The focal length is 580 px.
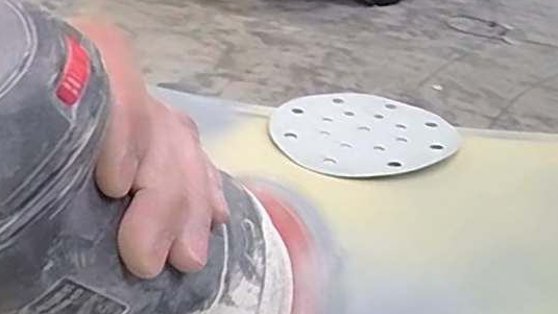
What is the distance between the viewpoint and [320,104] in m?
0.501

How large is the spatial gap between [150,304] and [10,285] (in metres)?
0.046

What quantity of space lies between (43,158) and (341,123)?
0.360 metres

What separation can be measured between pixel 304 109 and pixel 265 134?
0.185 feet

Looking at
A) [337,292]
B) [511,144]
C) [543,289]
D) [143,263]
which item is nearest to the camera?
[143,263]

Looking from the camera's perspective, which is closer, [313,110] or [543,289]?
[543,289]

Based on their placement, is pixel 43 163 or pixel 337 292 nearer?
pixel 43 163

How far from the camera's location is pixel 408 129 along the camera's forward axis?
1.530ft

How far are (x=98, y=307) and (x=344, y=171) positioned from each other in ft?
0.817

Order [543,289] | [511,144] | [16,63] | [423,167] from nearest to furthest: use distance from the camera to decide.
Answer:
[16,63] < [543,289] < [423,167] < [511,144]

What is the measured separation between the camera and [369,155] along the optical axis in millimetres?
427

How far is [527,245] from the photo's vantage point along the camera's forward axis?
0.357 m

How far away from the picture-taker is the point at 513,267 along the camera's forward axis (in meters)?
0.333

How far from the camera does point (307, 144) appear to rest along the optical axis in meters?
0.440

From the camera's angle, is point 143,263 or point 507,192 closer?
point 143,263

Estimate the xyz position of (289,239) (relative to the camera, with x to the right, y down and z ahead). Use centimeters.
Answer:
(0.5, 3.6, 25.1)

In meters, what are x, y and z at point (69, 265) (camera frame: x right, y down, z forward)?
(-0.058, 0.030, 0.161)

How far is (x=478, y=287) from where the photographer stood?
1.045 feet

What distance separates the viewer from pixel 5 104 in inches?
4.89

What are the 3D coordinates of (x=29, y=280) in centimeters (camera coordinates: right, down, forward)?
(-6.6, 3.3, 15.6)

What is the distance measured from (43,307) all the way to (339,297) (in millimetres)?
118

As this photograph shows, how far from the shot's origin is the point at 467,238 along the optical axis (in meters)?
0.356
